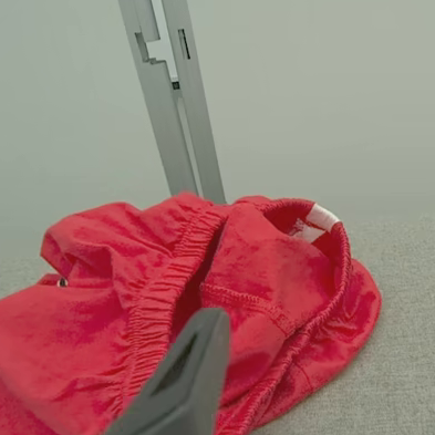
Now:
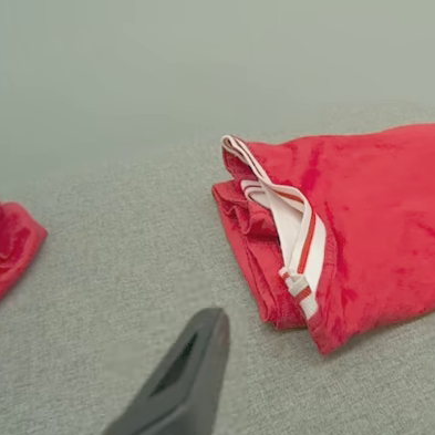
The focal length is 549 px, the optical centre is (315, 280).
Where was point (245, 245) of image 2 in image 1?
out of view
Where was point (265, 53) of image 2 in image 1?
out of view
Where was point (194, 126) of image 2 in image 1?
out of view
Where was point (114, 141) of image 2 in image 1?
[386, 184]
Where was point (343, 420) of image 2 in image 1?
out of view
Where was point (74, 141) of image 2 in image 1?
[350, 178]
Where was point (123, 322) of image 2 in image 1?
out of view
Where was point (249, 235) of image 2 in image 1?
out of view
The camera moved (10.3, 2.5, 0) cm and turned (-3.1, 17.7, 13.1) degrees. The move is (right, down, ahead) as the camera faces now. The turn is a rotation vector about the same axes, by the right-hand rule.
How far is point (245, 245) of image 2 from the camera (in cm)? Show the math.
Match in image 1: out of view, so can't triangulate
Estimated depth ≈ 30.5 cm
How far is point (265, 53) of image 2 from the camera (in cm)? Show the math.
Match in image 1: out of view, so can't triangulate
Estimated depth ≈ 76.8 cm
